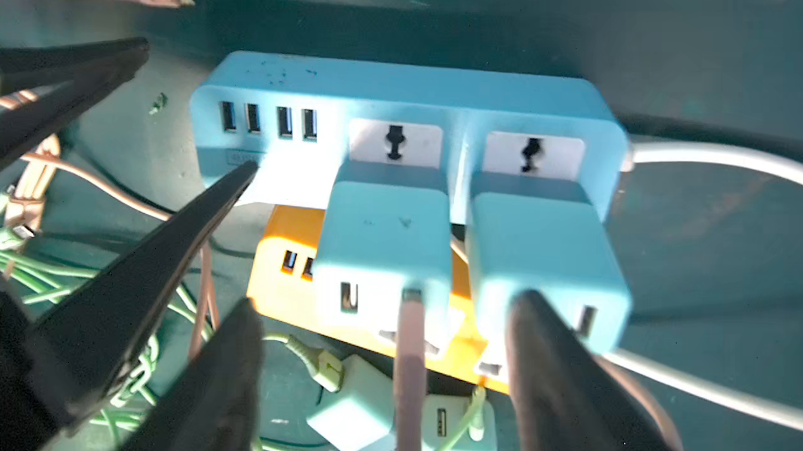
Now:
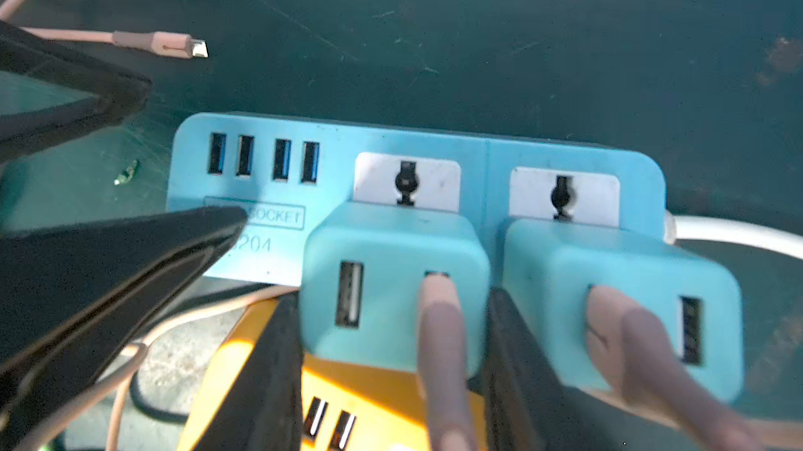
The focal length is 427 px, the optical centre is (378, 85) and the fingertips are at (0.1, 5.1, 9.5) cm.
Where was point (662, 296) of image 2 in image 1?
[570, 303]
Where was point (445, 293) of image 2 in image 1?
[414, 315]
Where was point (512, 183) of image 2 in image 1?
[488, 143]
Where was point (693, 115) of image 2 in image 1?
[688, 39]
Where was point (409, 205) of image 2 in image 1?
[397, 159]
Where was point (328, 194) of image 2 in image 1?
[329, 149]
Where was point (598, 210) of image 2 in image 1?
[562, 165]
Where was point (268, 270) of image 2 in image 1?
[285, 196]
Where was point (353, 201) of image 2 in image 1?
[349, 164]
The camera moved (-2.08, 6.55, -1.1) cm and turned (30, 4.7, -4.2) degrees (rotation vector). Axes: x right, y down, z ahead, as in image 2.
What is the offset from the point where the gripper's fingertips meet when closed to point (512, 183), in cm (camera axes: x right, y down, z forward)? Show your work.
In image 1: (488, 143)
Lens distortion: small
Corrected for the turn = (488, 143) rotated by (-30, -4.7, 4.2) degrees = (458, 421)
Shift in y = 421 − 183 = 238 px
Pixels from centre = 421 − 85 = 336 px
Depth = (focal length × move down − pixels from centre × move ahead) ÷ shift = (427 × 6.55 − 336 × (-1.1)) ÷ 238 = (2796.85 − (-369.6)) ÷ 238 = 3166.45 ÷ 238 = 13.3 cm
Right of the camera ≈ 4.2 cm
Down from the camera ≈ 2.8 cm
From the fingertips = (right, down, depth) − fingertips = (4.2, 2.8, 13.3) − (0.1, 5.1, 9.5) = (4.1, -2.3, 3.8) cm
Would the fingertips close on that exact spot? no
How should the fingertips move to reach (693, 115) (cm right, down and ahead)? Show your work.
In image 1: (688, 39)
Lens distortion: small
Corrected for the turn = (688, 39) rotated by (-30, -4.7, 4.2) degrees = (658, 294)
Shift in y = 294 − 115 = 179 px
Pixels from centre = 294 − 85 = 209 px
Depth = (focal length × move down − pixels from centre × move ahead) ÷ shift = (427 × 6.55 − 209 × (-1.1)) ÷ 179 = (2796.85 − (-229.9)) ÷ 179 = 3026.75 ÷ 179 = 16.9 cm
Right of the camera = (x − centre x) × depth ÷ focal length = (693 − 378) × 16.9 ÷ 427 = 12.5 cm
Down from the camera = (y − centre y) × depth ÷ focal length = (115 − 85) × 16.9 ÷ 427 = 1.2 cm
From the fingertips = (right, down, depth) − fingertips = (12.5, 1.2, 16.9) − (0.1, 5.1, 9.5) = (12.4, -3.9, 7.4) cm
Would the fingertips close on that exact spot? no
